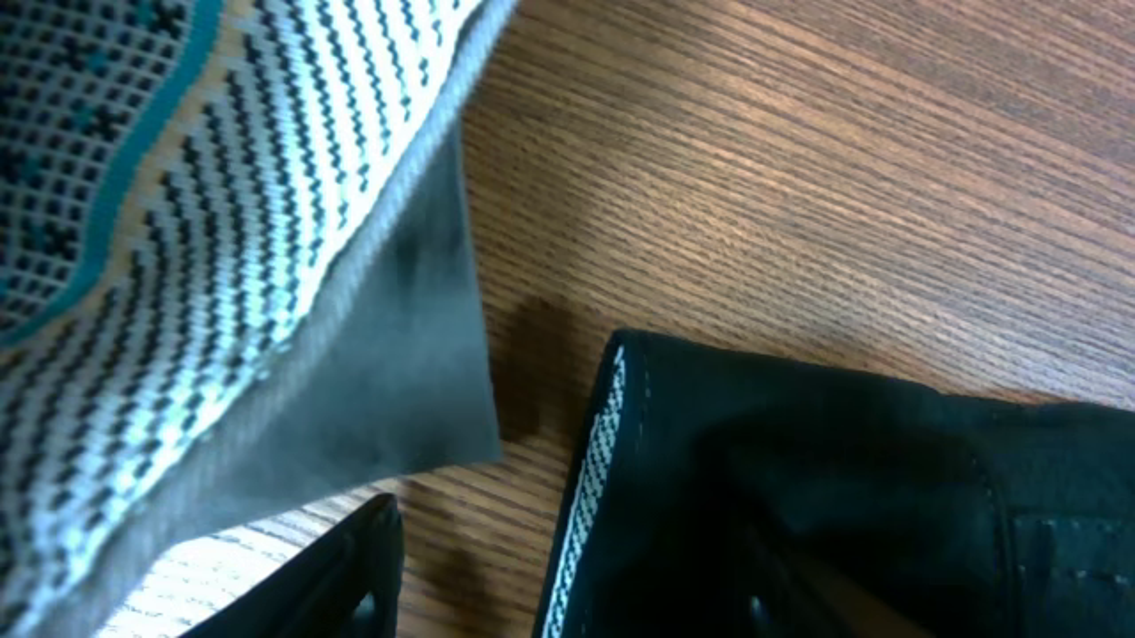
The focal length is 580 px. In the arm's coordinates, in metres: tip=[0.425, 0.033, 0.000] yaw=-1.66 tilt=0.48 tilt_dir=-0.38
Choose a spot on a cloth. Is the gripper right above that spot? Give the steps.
Cloth: at (758, 458)
Going straight down, the gripper lands at: (562, 524)
Gap right in the picture ≈ 0.030 m
Gap up in the picture ≈ 0.012 m
Picture right, in the arm's axes = (cos(yaw), sin(yaw)) = (cos(-1.66), sin(-1.66)) = (-0.089, -0.996)
Picture up, in the arm's axes = (-sin(yaw), cos(yaw)) = (0.996, -0.089)
Move = gap right × picture right + gap up × picture up = 0.030 × (-0.089, -0.996) + 0.012 × (0.996, -0.089) = (0.009, -0.031) m
New position = tip + move = (0.425, 0.033) + (0.009, -0.031) = (0.434, 0.002) m
Distance to move = √(0.009² + (-0.031)²) = 0.032 m
Lined up (within 0.02 m)? 0.032 ≥ 0.02, so no
